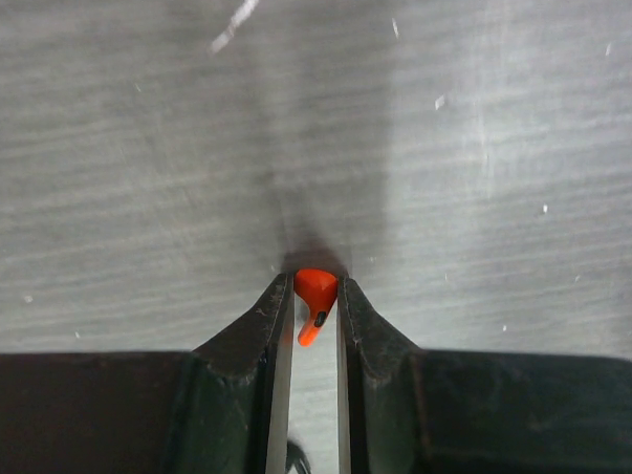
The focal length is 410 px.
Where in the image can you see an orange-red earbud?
[316, 284]

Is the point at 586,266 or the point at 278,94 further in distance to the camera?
the point at 586,266

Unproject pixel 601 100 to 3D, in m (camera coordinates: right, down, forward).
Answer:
(0.085, -0.041, 0.121)

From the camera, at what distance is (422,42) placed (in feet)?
0.37

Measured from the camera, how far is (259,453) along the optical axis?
7.0 centimetres

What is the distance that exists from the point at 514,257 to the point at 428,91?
2.72 inches

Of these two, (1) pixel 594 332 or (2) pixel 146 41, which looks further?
(1) pixel 594 332

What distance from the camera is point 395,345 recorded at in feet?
0.28

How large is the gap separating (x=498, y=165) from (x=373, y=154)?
0.04 metres

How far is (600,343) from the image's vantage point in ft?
0.55

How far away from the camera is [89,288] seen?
0.493 ft

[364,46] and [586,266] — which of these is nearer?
[364,46]

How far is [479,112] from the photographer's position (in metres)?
0.12

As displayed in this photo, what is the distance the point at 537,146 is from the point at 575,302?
0.229 ft

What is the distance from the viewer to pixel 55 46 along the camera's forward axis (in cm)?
11.1

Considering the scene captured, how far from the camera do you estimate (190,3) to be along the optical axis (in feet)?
0.35

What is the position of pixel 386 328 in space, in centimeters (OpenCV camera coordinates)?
(1.6, 2.1, 9.4)
